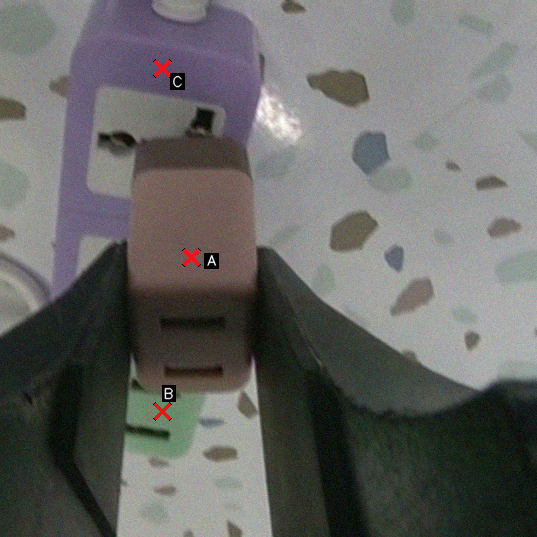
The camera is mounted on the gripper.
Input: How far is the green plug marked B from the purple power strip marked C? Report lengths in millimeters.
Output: 86 mm
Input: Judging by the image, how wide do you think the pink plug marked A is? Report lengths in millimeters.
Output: 25 mm
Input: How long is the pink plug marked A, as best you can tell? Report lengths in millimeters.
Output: 57 mm
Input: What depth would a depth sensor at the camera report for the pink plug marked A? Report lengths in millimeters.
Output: 128 mm
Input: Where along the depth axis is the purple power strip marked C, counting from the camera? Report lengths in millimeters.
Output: 158 mm
